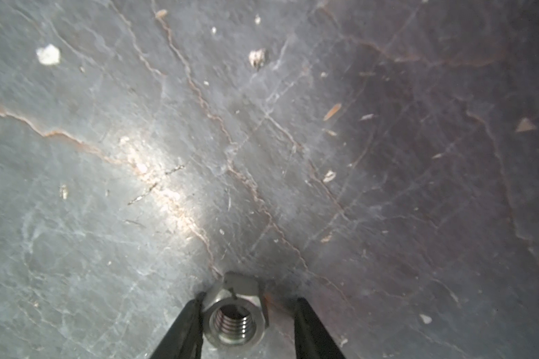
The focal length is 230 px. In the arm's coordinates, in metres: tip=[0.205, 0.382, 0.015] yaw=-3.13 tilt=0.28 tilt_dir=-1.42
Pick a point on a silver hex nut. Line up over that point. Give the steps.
Silver hex nut: at (235, 317)
Where the gripper would land: (245, 316)
Offset right in the image: about -0.004 m
Offset up in the image: about -0.002 m
Image right, in the arm's axes = (cos(yaw), sin(yaw)) = (cos(-3.13), sin(-3.13)) = (-1.000, -0.012)
Image up, in the arm's axes = (-sin(yaw), cos(yaw)) = (0.012, -1.000)
Move = offset right * image right + offset up * image up = -0.004 * (-1.000, -0.012) + (-0.002) * (0.012, -1.000) = (0.004, 0.002) m
New position = tip + move = (0.205, 0.382) + (0.004, 0.002) = (0.209, 0.384) m
Distance to move = sqrt(0.004^2 + 0.002^2) = 0.004 m
Already lined up (within 0.02 m)? 0.004 < 0.02, so yes
